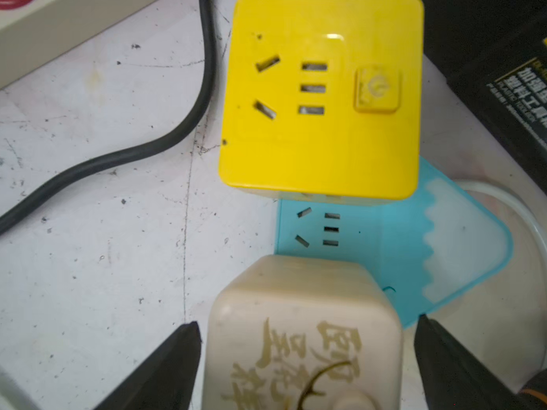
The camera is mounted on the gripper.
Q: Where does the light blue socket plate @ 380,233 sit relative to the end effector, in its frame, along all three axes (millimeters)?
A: 36 mm to the right, 11 mm up and 44 mm forward, relative to the hand.
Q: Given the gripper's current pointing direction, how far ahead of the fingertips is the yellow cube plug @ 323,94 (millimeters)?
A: 19 mm in the pointing direction.
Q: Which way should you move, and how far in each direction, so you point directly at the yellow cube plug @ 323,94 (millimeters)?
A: 5 mm to the right and 76 mm up, then it's aligned.
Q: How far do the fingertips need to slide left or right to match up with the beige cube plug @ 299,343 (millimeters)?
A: I'd say 2 mm to the left.
